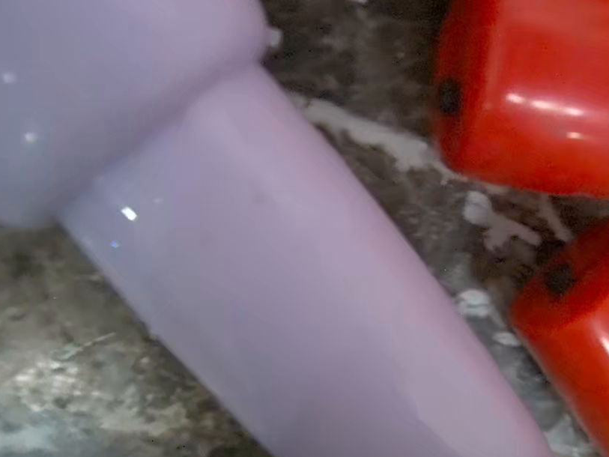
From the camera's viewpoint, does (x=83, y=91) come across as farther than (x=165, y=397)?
No

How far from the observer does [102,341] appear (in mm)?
101

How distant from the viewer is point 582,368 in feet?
0.271

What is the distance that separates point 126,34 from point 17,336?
0.062m

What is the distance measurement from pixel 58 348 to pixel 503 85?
0.088 metres

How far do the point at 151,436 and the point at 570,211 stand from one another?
97 millimetres

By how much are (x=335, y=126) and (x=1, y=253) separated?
0.061m

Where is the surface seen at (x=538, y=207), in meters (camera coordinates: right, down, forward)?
(0.053, -0.004, 0.105)

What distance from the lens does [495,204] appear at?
10.4cm

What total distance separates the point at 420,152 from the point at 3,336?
0.081 metres

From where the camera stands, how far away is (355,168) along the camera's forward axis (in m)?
0.102

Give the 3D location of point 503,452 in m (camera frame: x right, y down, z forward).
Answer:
(0.031, 0.032, 0.073)

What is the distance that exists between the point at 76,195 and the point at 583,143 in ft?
0.233

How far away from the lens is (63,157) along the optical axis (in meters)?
0.063

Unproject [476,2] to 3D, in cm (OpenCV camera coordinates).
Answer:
(2.7, -3.3, 7.5)

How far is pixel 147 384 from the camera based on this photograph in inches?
4.04

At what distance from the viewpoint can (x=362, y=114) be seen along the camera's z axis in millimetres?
101

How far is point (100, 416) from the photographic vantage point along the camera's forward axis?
4.04 inches

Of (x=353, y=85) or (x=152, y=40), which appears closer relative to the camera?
(x=152, y=40)

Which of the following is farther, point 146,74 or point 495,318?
point 495,318

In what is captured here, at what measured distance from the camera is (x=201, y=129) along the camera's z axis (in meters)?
0.066
